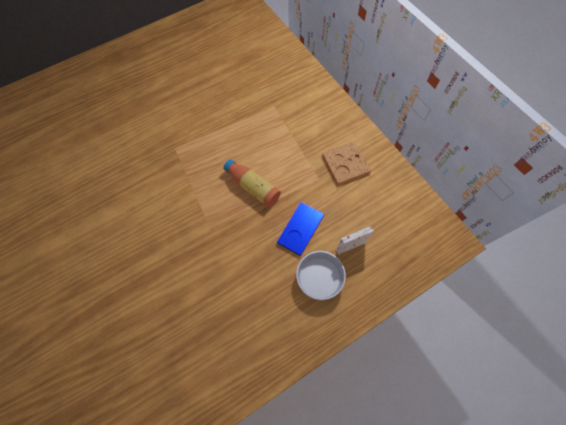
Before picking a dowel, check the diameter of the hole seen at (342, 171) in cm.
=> 3.2 centimetres
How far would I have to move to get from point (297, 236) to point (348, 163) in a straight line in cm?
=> 21.5 centimetres
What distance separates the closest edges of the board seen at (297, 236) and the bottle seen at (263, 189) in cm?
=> 4.8 centimetres
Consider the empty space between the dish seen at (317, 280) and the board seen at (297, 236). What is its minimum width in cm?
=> 1.5 centimetres
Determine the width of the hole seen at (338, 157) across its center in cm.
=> 1.9 centimetres
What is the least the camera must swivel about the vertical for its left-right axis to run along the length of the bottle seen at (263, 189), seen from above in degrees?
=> 39 deg
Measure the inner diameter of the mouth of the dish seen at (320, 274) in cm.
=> 9.3 centimetres
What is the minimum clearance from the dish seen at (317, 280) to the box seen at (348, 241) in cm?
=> 1.7 centimetres
